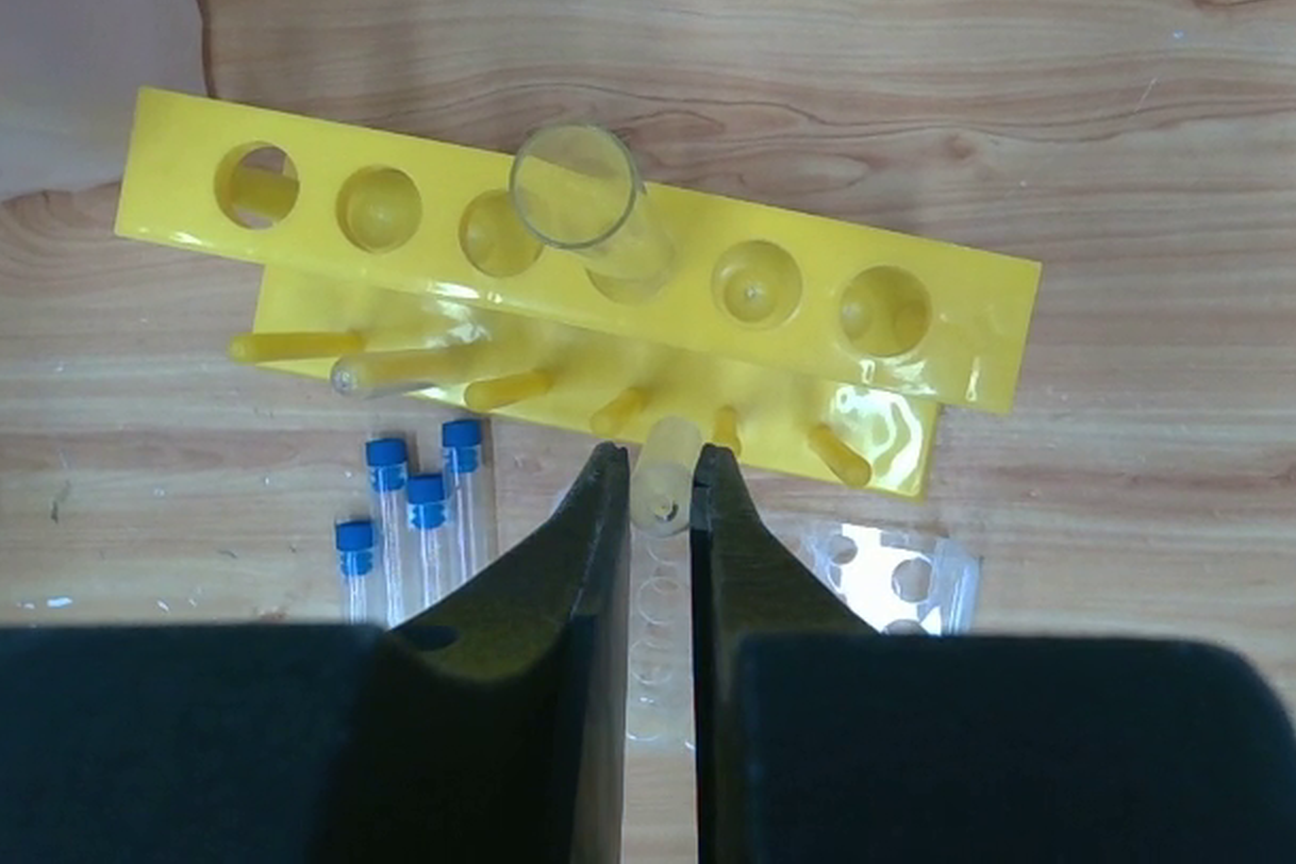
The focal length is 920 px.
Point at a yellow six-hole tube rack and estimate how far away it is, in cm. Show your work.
Pixel: (824, 326)
Endpoints: (119, 208), (1014, 387)
Size in the image = √((1014 - 119)² + (387 - 208)²) = 913 px
Physical size ≈ 22.6 cm
Distance = focal length · physical size / size in the image = 920 · 22.6 / 913 = 22.8 cm
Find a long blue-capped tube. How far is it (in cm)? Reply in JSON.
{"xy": [460, 433], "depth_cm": 30.9}
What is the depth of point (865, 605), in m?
0.31
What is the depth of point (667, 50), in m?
0.31
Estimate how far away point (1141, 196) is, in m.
0.31
